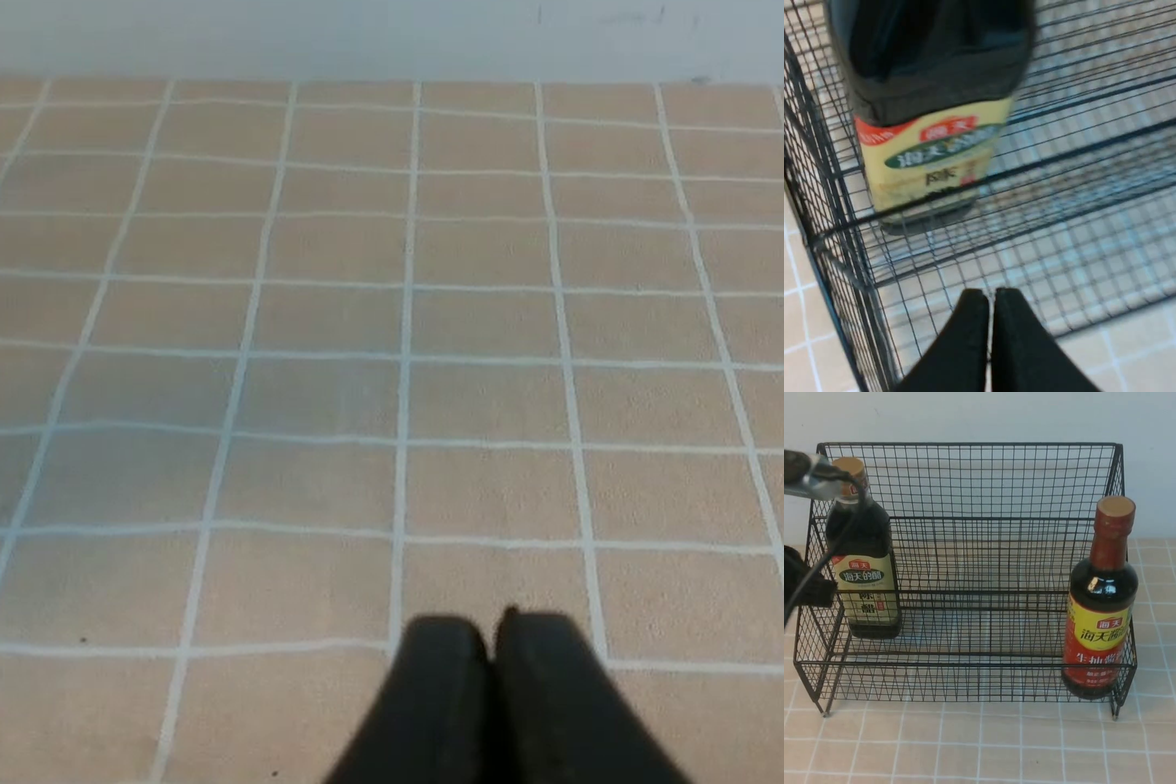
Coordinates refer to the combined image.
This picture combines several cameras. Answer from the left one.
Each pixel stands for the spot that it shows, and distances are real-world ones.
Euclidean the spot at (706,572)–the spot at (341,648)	8.9 cm
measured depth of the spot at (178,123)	53.5 cm
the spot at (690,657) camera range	32.4 cm
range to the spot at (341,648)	32.6 cm
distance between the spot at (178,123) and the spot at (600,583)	27.3 cm
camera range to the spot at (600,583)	34.2 cm
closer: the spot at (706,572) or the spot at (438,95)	the spot at (706,572)
